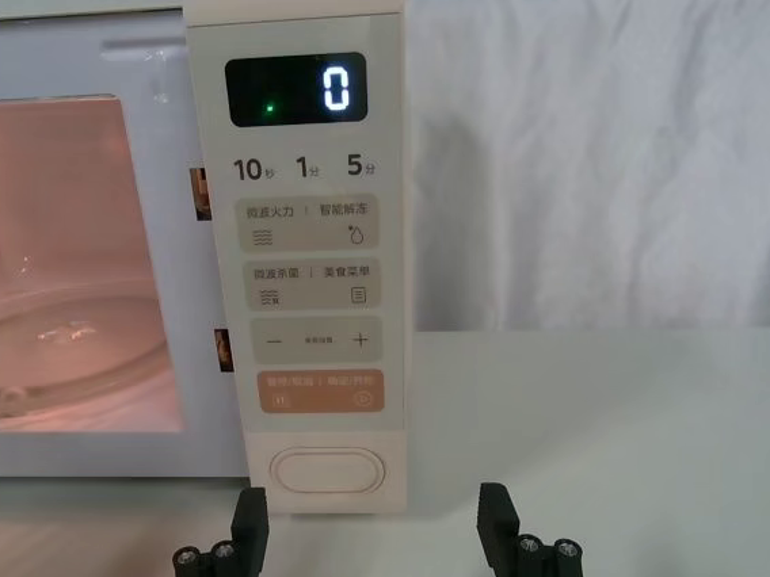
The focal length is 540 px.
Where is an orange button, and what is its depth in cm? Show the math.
Location: (286, 392)
Edges: (259, 391), (384, 391)
Size in the image = 384 - 259 = 125 px
Actual size ≈ 5.9 cm
Distance = focal length * actual size / size in the image = 540 * 5.9 / 125 = 25.5 cm
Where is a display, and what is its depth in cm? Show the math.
Location: (304, 90)
Edges: (228, 94), (364, 86)
Size in the image = sqrt((364 - 228)^2 + (94 - 86)^2) = 136 px
Actual size ≈ 5.2 cm
Distance = focal length * actual size / size in the image = 540 * 5.2 / 136 = 20.6 cm
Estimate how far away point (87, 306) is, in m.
0.47
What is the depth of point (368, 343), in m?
0.24
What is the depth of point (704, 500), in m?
0.30
